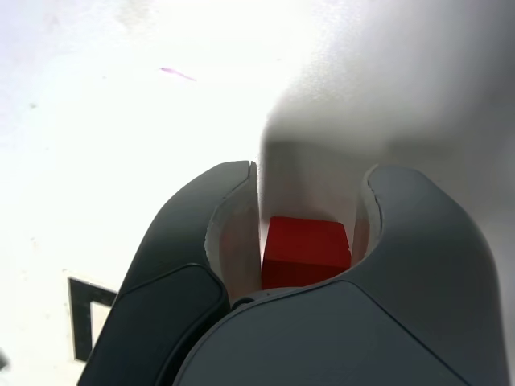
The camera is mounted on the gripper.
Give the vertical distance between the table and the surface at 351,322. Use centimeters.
approximately 11.6 cm

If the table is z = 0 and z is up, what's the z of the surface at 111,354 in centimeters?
approximately 12.4 cm

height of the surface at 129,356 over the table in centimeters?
approximately 12.4 cm

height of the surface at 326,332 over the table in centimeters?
approximately 11.8 cm

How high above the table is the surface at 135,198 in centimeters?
approximately 0.0 cm

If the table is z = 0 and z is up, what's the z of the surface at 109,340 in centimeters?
approximately 12.2 cm

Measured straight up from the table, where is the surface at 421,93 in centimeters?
approximately 0.0 cm

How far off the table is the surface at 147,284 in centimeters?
approximately 10.9 cm

